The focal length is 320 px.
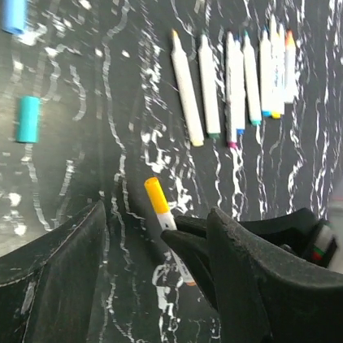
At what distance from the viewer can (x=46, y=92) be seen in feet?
0.724

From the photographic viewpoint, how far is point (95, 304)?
0.865 ft

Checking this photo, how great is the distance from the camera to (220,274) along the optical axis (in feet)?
0.377

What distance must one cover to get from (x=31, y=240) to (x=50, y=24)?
15.3 cm

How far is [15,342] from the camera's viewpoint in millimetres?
63

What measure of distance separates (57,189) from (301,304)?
0.685 feet

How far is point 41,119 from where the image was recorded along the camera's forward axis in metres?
0.220

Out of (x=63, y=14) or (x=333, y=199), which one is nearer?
(x=333, y=199)

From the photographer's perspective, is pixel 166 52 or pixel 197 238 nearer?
pixel 197 238

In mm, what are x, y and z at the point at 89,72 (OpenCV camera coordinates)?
(-63, -76, 244)

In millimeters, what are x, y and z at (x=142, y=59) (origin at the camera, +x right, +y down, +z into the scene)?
(-26, -98, 280)

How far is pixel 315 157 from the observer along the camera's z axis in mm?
569

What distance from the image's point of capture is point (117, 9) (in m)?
0.257

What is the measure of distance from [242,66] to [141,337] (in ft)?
1.016

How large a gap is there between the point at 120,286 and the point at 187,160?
138mm

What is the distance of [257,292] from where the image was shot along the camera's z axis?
2.89 inches

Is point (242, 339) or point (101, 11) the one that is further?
point (101, 11)
